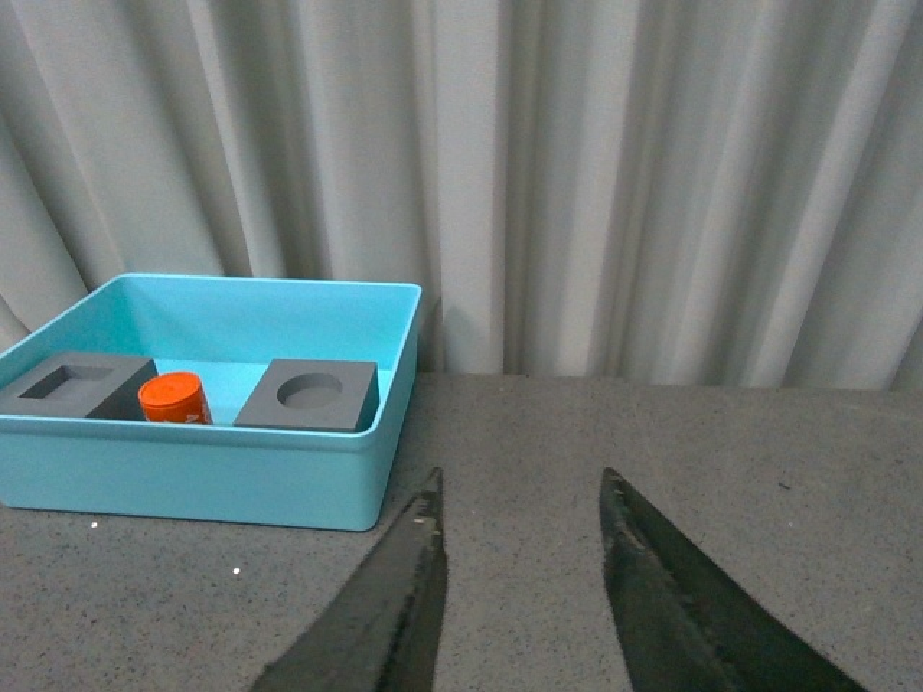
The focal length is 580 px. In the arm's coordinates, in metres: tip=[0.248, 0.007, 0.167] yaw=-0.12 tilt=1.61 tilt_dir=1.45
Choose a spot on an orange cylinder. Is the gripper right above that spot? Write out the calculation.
Orange cylinder: at (170, 397)
Where the gripper would land: below the picture
Gap right in the picture ≈ -0.234 m
Gap up in the picture ≈ 0.293 m
Picture right, in the arm's axes = (cos(yaw), sin(yaw)) = (cos(-0.12), sin(-0.12)) = (0.993, -0.120)
Picture up, in the arm's axes = (-sin(yaw), cos(yaw)) = (0.120, 0.993)
Move = gap right × picture right + gap up × picture up = -0.234 × (0.993, -0.120) + 0.293 × (0.120, 0.993) = (-0.197, 0.319) m
Target = tip + move = (0.248, 0.007) + (-0.197, 0.319) = (0.051, 0.326) m
Distance to move = √((-0.197)² + 0.319²) = 0.375 m
Lined up (within 0.02 m)? 0.375 ≥ 0.02, so no
